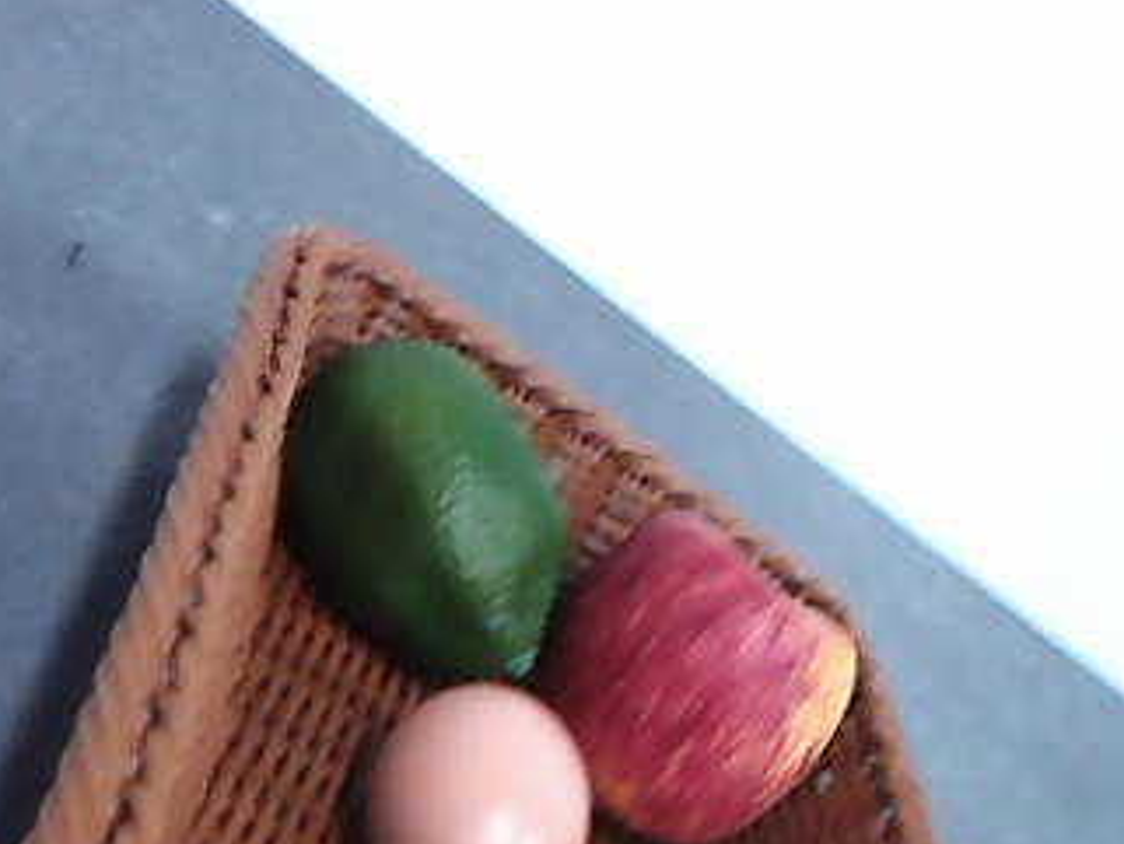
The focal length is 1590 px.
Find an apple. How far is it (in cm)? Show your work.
Pixel: (702, 684)
Edge pixels: (572, 599), (800, 779)
Size in pixels = √((800 − 572)² + (779 − 599)²) = 290 px
True size ≈ 6.8 cm
Distance = focal length × true size ÷ size in pixels = 1590 × 6.8 ÷ 290 = 37.3 cm
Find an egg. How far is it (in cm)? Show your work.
Pixel: (474, 800)
Edge pixels: (383, 748), (588, 830)
Size in pixels = √((588 − 383)² + (830 − 748)²) = 221 px
True size ≈ 4.3 cm
Distance = focal length × true size ÷ size in pixels = 1590 × 4.3 ÷ 221 = 30.9 cm
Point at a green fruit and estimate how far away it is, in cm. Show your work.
Pixel: (421, 502)
Edge pixels: (425, 344), (425, 670)
Size in pixels = 670 − 344 = 326 px
True size ≈ 7.5 cm
Distance = focal length × true size ÷ size in pixels = 1590 × 7.5 ÷ 326 = 36.6 cm
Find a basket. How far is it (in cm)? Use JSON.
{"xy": [211, 656], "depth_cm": 23.7}
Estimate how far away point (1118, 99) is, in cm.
70.2
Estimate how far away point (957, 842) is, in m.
0.57
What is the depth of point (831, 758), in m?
0.41
